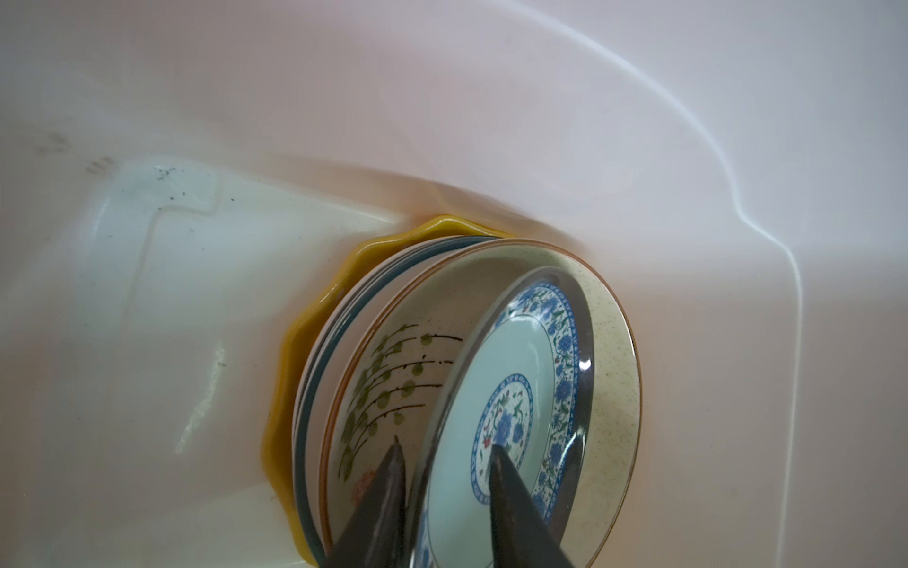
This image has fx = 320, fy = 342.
what's the forward distance to the yellow scalloped plate at (290, 344) from the fingertips along the tool axis
Answer:
Looking down the gripper's axis, the fingertips are behind the yellow scalloped plate at (290, 344) by 5.7 cm.
What is the separation between the fingertips and the blue-patterned plate at (516, 374)?
Answer:
The separation between the fingertips and the blue-patterned plate at (516, 374) measures 6.8 cm.
Does the yellow scalloped plate at (290, 344) lie left or right of the jaws?
Answer:
Relative to the gripper, the yellow scalloped plate at (290, 344) is on the left.
